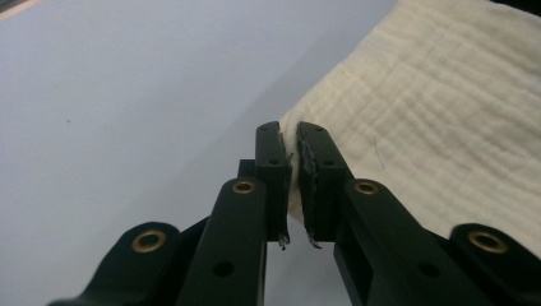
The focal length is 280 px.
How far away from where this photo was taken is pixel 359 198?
7.2cm

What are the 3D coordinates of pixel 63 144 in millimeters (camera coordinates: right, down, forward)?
(-142, -6, 188)

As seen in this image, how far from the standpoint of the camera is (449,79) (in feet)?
0.632

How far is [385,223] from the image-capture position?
6.2 cm

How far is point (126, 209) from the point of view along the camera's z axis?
0.561 feet

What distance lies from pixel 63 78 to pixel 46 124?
42 mm

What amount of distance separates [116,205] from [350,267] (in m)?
0.153

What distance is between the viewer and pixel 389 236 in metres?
0.059

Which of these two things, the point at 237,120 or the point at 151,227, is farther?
the point at 237,120

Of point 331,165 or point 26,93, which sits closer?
point 331,165

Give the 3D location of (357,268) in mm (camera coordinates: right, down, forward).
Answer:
(22, 29, 70)

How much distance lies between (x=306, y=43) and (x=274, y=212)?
0.633ft

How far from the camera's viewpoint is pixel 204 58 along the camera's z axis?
22.9 centimetres

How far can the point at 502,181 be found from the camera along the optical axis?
6.68 inches

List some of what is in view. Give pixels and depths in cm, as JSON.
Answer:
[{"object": "cloth", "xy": [439, 115], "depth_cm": 18.5}]

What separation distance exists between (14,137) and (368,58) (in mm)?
255

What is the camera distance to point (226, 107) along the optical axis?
0.208 meters

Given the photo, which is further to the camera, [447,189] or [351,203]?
[447,189]
